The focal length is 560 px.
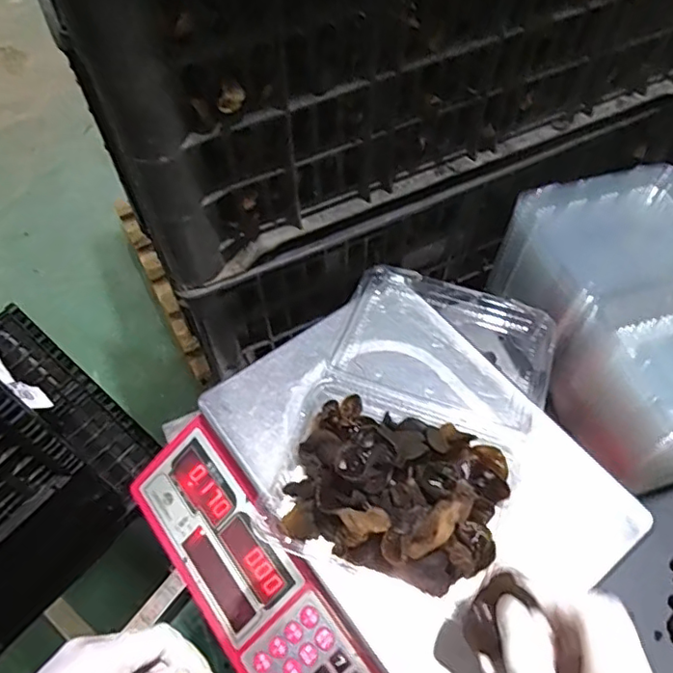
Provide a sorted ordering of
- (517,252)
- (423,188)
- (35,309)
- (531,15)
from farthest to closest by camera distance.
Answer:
(35,309) > (517,252) > (423,188) > (531,15)

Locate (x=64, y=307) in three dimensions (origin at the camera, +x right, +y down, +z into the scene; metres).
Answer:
(-0.761, -0.082, 1.578)

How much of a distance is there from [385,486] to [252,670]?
177 millimetres

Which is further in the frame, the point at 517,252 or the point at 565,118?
the point at 517,252

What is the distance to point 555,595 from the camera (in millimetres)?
288

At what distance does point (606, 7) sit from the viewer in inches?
16.25

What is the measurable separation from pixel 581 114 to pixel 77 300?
144.5 cm

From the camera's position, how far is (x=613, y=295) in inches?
18.88

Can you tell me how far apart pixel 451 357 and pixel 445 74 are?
0.736 feet

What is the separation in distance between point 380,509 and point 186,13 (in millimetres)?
316

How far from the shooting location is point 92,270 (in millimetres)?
1655

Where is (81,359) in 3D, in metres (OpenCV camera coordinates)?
(-0.671, 0.060, 1.485)

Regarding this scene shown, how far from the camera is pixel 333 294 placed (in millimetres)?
536

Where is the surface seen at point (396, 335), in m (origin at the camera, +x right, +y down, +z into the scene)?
(0.054, -0.001, 0.504)

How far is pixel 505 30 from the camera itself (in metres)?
0.383

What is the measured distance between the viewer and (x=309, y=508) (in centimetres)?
40.6

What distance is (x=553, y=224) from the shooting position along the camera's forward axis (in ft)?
1.803

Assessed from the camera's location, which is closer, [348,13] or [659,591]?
[348,13]

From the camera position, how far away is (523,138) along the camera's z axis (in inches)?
19.14

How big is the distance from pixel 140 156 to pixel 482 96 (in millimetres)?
256

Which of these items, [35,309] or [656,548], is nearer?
[656,548]

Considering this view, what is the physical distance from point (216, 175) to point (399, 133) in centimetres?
14.2

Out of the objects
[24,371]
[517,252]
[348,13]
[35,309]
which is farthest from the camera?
[35,309]
